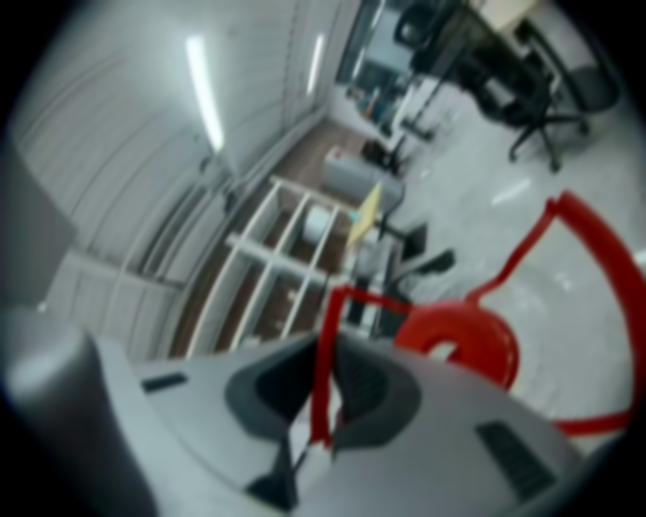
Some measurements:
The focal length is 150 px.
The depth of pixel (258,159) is 2.65 meters.
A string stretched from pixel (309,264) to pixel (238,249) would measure 1.07 meters.
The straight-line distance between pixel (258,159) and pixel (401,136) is 4.02 meters.
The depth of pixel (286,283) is 2.18 meters.
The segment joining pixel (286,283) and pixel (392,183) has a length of 2.50 meters.
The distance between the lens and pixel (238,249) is 1.55 meters.
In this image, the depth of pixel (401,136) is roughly 3.54 meters.
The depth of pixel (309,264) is 2.33 meters.
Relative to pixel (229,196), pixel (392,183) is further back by 0.41 meters.
